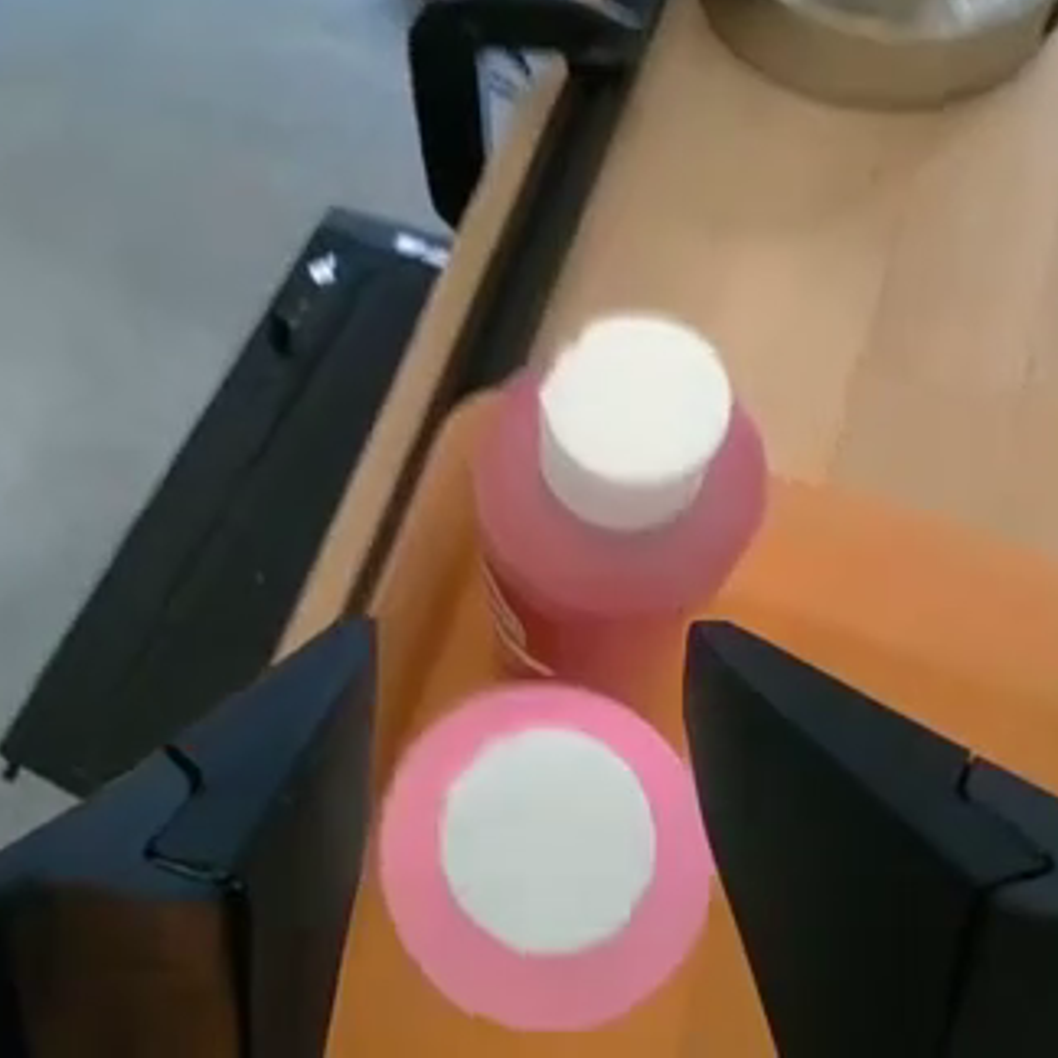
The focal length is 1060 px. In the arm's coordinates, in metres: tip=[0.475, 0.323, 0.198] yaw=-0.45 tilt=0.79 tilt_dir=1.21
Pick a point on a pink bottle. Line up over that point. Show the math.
Pink bottle: pixel (543, 850)
Spot straight below the gripper: (533, 728)
Error right in the picture ~ 0.001 m
Error up in the picture ~ -0.015 m
Picture right, in the arm's axes = (cos(yaw), sin(yaw)) = (cos(-0.45), sin(-0.45)) = (0.900, -0.435)
Picture up, in the arm's axes = (-sin(yaw), cos(yaw)) = (0.435, 0.900)
Move = error right * picture right + error up * picture up = 0.001 * (0.900, -0.435) + (-0.015) * (0.435, 0.900) = (-0.006, -0.014) m
Goal = tip + move = (0.475, 0.323) + (-0.006, -0.014) = (0.469, 0.309) m
Distance to move = sqrt((-0.006)**2 + (-0.014)**2) = 0.015 m
Lined up before the move (within 0.02 m)? 0.015 < 0.02, so yes
